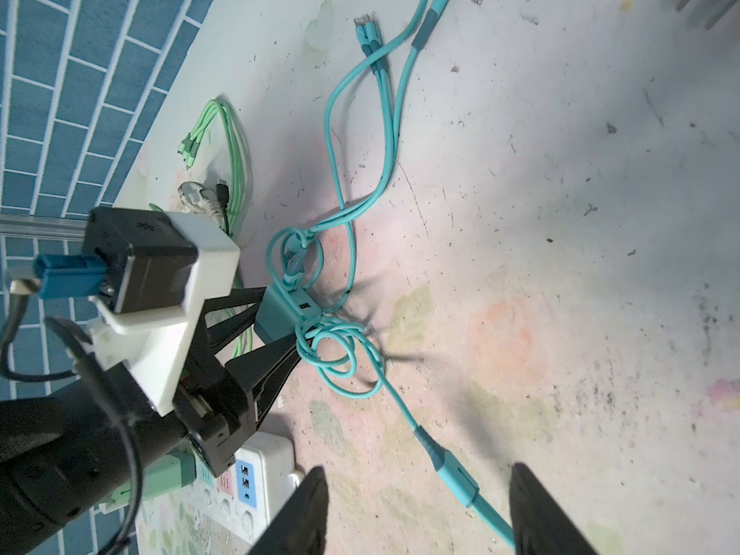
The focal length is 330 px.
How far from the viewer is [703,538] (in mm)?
106

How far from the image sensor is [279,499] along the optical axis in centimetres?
27.5

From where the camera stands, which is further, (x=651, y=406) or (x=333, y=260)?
(x=333, y=260)

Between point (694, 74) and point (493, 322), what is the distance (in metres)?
0.123

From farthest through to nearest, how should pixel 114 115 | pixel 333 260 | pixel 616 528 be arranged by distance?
pixel 114 115
pixel 333 260
pixel 616 528

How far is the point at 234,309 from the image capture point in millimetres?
341

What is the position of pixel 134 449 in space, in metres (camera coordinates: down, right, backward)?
(0.081, -0.115, -0.177)

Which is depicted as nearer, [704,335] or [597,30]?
[704,335]

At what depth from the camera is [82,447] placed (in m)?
0.172

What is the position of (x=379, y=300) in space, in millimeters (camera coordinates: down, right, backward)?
(15, 8, -224)

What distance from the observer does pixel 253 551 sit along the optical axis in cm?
6.8

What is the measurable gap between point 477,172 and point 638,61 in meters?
0.077

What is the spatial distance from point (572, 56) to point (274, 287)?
21.8cm

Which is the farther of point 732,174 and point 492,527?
point 492,527

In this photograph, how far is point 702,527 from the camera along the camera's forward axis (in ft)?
0.348

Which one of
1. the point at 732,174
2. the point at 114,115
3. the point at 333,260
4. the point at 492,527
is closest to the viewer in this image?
the point at 732,174

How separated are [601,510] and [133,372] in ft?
0.772

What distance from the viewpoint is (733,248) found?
10.3 cm

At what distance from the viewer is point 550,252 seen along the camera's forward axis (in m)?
0.147

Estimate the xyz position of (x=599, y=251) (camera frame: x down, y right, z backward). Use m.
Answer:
(-0.011, 0.101, -0.133)

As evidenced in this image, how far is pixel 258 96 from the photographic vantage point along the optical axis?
33.0cm

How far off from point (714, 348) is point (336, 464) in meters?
0.242

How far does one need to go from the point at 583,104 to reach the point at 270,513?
1.086 ft
